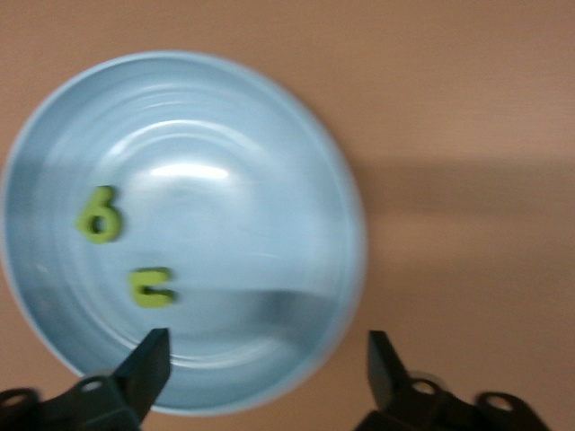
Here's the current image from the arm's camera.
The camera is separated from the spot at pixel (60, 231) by twenty-one centimetres.
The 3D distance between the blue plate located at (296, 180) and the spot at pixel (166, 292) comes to ten centimetres.
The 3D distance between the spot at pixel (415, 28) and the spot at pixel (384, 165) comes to seven centimetres.
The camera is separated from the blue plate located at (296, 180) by nineteen centimetres.
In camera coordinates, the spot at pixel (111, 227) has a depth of twenty centimetres.
